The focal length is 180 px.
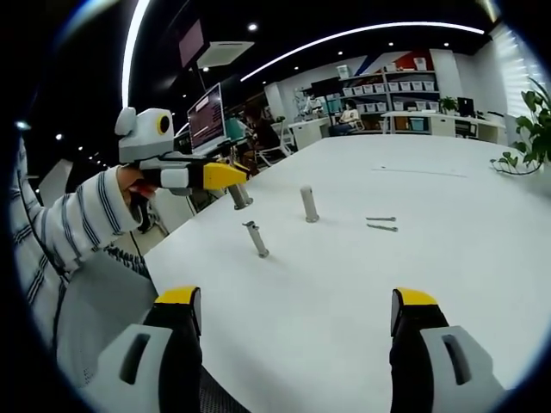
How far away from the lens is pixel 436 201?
0.271 m

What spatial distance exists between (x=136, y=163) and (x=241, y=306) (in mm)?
226

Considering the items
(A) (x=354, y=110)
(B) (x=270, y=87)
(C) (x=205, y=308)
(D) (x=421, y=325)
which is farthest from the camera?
(B) (x=270, y=87)

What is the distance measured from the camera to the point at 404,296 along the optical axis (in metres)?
0.112

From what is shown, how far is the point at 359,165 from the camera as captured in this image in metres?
0.532

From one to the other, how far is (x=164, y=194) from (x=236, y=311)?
1.922 m

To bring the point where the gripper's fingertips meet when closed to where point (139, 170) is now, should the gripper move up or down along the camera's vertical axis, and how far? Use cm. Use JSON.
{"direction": "up", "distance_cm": 11.0}

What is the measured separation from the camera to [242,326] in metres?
0.183

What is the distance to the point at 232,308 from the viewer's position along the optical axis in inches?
8.25

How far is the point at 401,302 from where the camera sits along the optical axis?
10.7 cm

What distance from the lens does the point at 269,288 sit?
22.8cm

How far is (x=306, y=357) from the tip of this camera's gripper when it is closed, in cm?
8.3

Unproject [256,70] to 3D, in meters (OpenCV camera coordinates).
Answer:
(-0.842, -3.828, 3.882)

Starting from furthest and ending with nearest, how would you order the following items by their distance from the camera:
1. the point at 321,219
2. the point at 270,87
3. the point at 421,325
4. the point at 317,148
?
the point at 270,87 → the point at 317,148 → the point at 321,219 → the point at 421,325

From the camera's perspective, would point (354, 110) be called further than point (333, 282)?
Yes

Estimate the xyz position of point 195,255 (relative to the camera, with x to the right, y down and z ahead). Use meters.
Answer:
(-0.193, 0.095, 0.341)

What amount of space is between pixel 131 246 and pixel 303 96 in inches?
240.33

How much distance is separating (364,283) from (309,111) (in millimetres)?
4709

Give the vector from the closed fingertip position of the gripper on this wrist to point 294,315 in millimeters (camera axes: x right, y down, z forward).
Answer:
(5, 57, 58)

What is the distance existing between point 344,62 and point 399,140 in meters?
5.485

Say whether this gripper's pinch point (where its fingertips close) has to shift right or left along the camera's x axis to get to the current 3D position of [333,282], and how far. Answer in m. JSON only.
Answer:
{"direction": "right", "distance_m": 0.054}

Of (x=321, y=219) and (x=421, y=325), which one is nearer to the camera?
(x=421, y=325)

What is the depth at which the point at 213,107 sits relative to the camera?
609 millimetres

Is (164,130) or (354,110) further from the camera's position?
(354,110)

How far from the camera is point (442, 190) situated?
0.291 m

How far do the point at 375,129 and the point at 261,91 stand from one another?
4.034 meters

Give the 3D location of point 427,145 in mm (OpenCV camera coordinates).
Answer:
(591, -273, 565)
